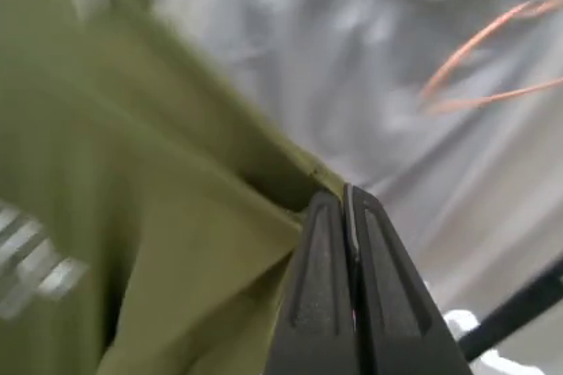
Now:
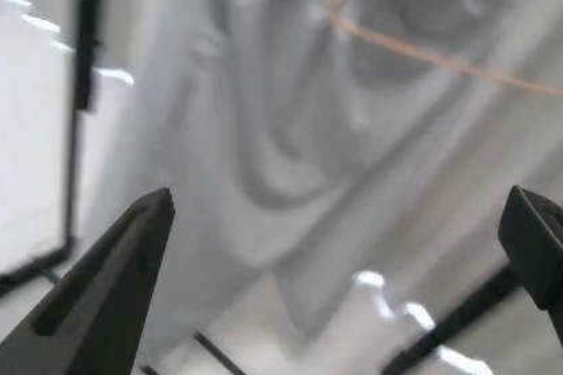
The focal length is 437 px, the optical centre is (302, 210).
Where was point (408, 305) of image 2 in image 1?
[455, 311]
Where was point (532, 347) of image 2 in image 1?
out of view
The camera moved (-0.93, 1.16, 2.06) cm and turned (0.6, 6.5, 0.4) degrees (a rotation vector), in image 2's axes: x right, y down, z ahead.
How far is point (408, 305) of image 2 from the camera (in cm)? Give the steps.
Same point in image 1: (455, 311)
Lens distortion: small
Without the rotation = (455, 311) rotated by (-0.6, -6.5, -0.4) degrees = (402, 312)
Shift in y = 312 − 305 = 7 px, too small to triangulate
Depth by eye ≈ 133.2 cm
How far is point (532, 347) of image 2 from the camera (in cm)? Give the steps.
Same point in image 1: out of view, so can't triangulate
Depth by eye ≈ 118.5 cm
